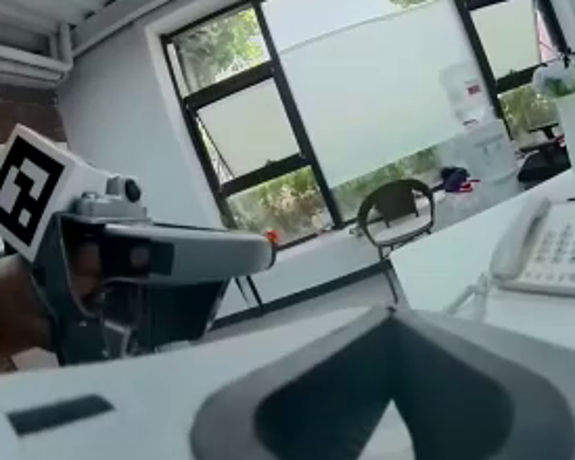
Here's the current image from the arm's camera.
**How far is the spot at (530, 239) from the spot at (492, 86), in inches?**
about 96.8 in

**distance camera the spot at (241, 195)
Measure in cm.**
about 294.6 cm

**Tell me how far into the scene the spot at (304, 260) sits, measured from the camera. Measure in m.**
about 2.647 m

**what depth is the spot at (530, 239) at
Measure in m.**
about 0.420 m

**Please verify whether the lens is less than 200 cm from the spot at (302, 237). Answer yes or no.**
no

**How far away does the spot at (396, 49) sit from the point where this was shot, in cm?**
about 226.5 cm

